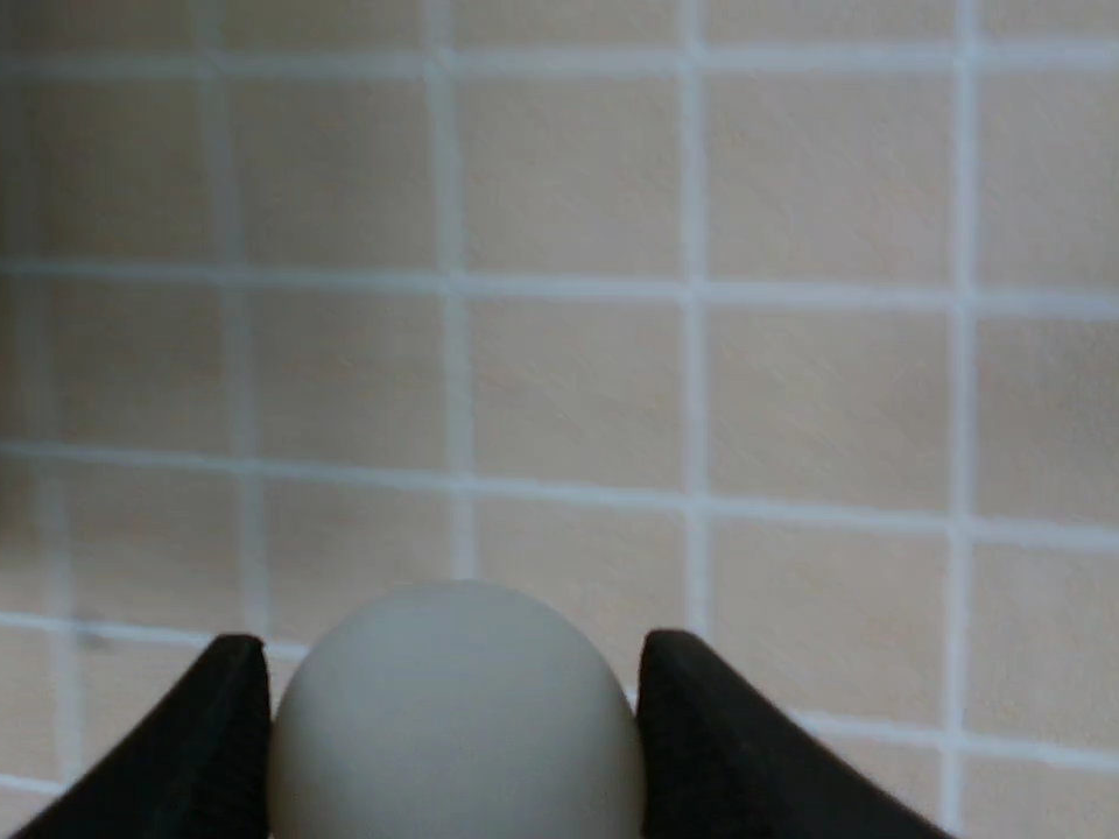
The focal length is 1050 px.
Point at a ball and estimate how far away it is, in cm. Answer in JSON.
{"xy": [454, 735], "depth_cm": 9.5}
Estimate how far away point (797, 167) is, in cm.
20.2
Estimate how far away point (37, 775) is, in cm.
25.9
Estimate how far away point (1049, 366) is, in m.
0.197
